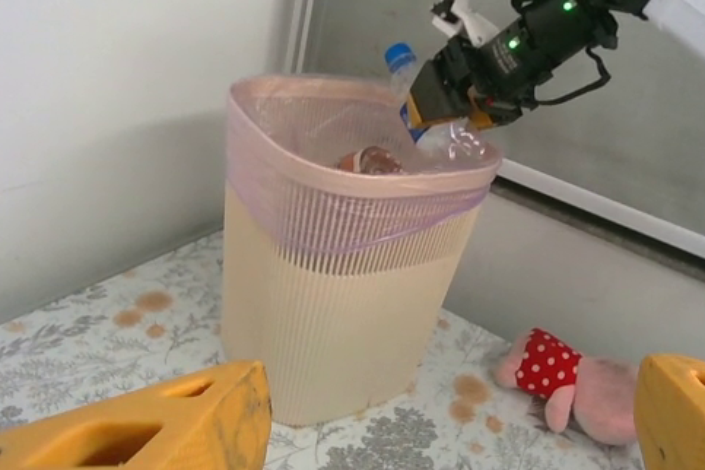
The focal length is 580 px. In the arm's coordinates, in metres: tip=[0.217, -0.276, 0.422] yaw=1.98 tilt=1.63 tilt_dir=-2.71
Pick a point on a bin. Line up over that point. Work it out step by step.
Bin: at (330, 291)
Going straight down, the gripper lands: below the picture
Gap right in the picture ≈ -0.055 m
Gap up in the picture ≈ 0.355 m
Picture right, in the arm's axes = (cos(yaw), sin(yaw)) = (cos(1.98), sin(1.98)) = (-0.398, 0.917)
Picture up, in the arm's axes = (-sin(yaw), cos(yaw)) = (-0.917, -0.398)
Move = gap right × picture right + gap up × picture up = -0.055 × (-0.398, 0.917) + 0.355 × (-0.917, -0.398) = (-0.304, -0.192) m
Goal = tip + move = (0.217, -0.276) + (-0.304, -0.192) = (-0.087, -0.468) m
Length of the move = √((-0.304)² + (-0.192)²) = 0.360 m
Lined up before moving (within 0.02 m)? 0.360 ≥ 0.02, so no
